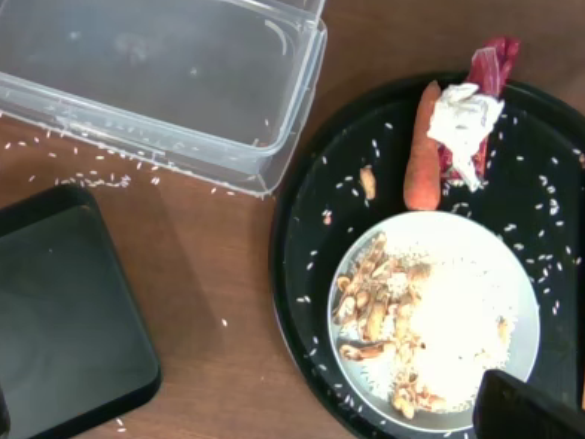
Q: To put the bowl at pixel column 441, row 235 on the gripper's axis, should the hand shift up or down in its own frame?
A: For pointing at the bowl at pixel column 441, row 235, the required vertical shift in the tool frame is down.
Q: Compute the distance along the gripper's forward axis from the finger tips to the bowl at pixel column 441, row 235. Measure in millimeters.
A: Looks like 313 millimeters.
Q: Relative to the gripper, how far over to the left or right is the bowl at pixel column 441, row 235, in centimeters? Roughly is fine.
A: For the bowl at pixel column 441, row 235: 17 centimeters to the right.
